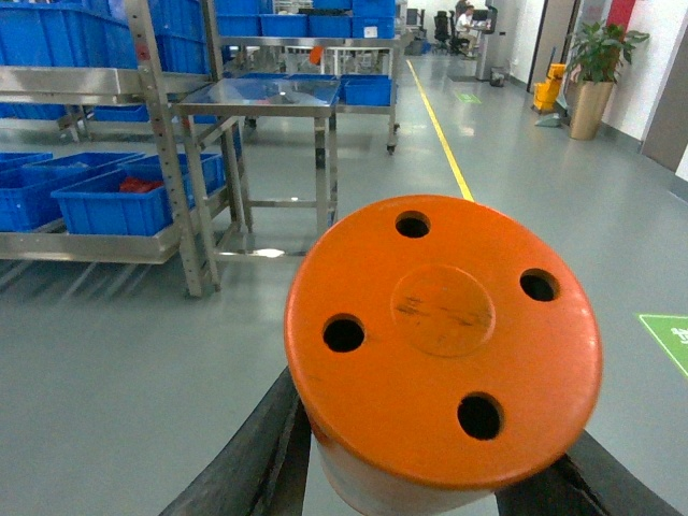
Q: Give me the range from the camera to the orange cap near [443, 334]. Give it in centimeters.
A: 6.4 cm
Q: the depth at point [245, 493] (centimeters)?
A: 6.2 cm
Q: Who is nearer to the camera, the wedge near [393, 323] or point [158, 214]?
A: wedge not found
